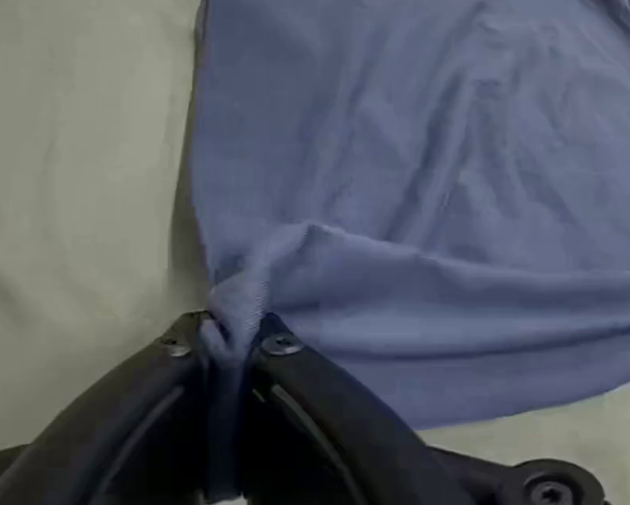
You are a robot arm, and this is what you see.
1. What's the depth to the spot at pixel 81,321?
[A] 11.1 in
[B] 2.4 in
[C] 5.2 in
[C]
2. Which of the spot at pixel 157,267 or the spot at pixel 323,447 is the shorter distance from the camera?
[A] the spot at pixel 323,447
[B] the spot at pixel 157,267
[A]
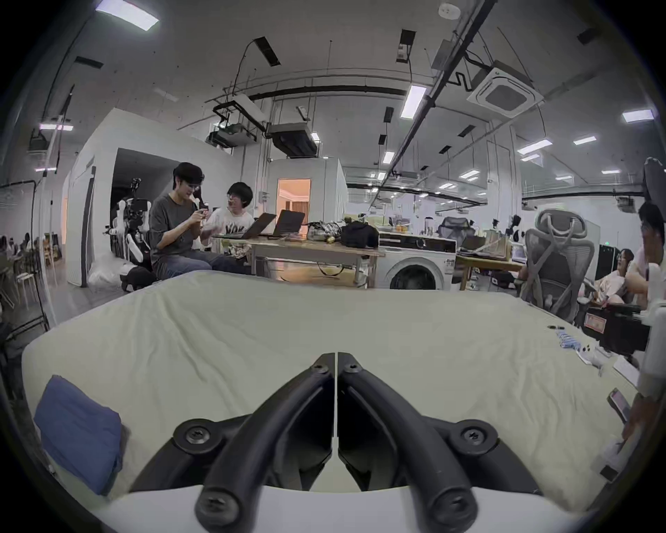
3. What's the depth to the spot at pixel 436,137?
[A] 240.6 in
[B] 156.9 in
[A]
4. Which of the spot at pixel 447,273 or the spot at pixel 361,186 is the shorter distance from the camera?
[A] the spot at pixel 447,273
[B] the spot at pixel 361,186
[A]
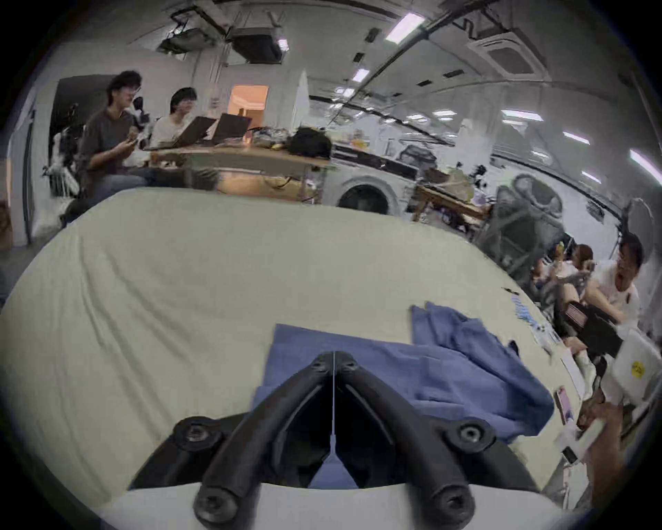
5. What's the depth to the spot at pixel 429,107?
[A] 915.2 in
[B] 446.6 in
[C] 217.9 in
[C]
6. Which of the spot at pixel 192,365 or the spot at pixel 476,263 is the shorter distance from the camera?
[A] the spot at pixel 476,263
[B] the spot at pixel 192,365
[B]
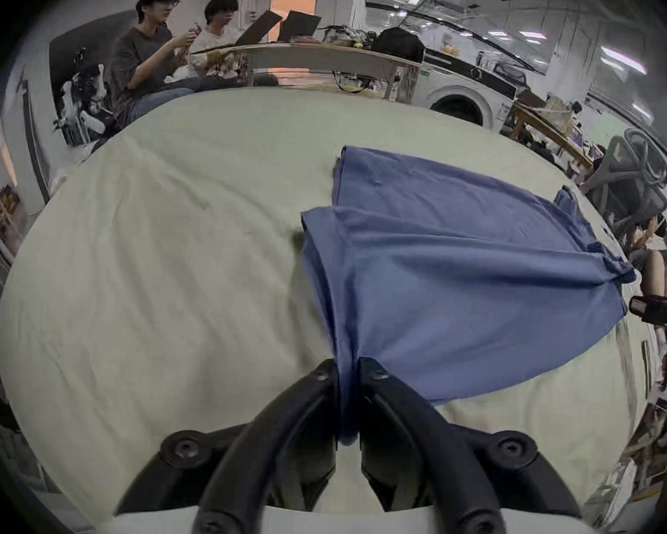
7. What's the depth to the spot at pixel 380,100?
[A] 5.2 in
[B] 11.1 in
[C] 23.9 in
[C]
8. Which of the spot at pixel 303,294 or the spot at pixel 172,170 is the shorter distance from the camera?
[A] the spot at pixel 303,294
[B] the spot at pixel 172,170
[A]
